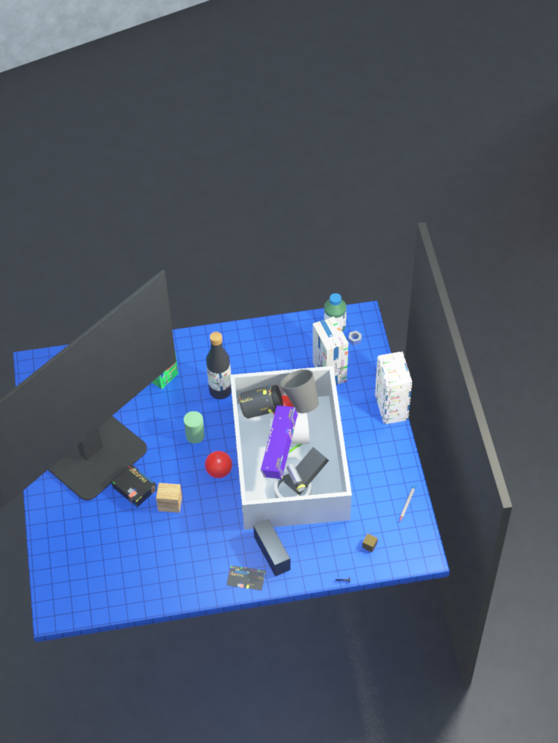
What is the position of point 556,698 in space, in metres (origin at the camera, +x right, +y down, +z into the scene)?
(0.768, 0.904, 3.915)

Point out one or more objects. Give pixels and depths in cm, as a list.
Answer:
- jar (260, 401): 352.3 cm
- battery (296, 477): 345.0 cm

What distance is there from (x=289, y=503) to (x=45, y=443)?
594 mm

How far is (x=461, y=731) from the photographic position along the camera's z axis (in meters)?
3.863

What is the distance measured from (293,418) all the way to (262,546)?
1.091 feet

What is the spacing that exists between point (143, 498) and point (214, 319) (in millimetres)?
1321

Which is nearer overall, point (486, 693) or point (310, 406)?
point (310, 406)

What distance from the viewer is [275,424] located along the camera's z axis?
348.0 centimetres

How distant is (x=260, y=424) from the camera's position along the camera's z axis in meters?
3.621

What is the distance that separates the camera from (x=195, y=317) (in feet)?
15.467

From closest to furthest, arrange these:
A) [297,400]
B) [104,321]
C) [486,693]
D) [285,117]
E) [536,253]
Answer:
[104,321]
[297,400]
[486,693]
[536,253]
[285,117]

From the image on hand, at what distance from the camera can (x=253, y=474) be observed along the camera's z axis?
3534 mm

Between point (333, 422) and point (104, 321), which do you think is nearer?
point (104, 321)

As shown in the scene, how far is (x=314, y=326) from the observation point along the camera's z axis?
141.57 inches

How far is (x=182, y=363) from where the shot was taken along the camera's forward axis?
3.740m

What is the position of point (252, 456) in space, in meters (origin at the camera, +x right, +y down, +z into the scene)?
(-0.067, 0.215, 3.564)

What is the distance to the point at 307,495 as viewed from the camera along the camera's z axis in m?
3.468

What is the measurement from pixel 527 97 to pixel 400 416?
213.5 centimetres
